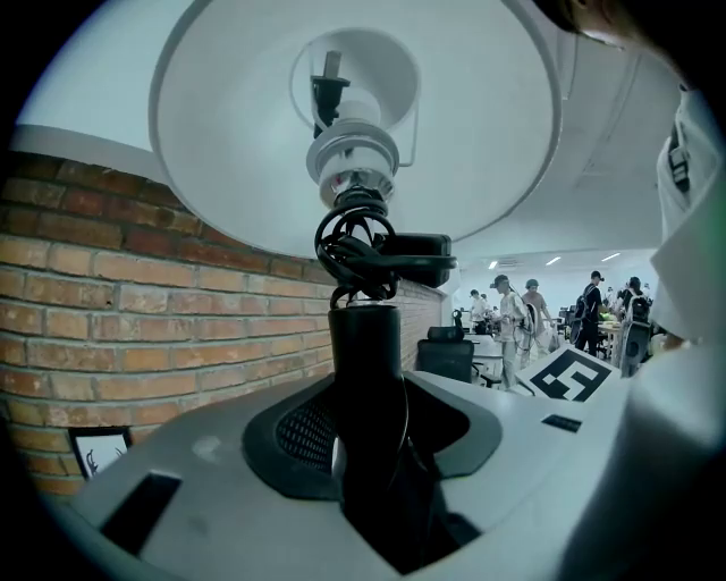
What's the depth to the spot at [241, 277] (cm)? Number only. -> 37.6
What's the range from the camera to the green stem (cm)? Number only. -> not found
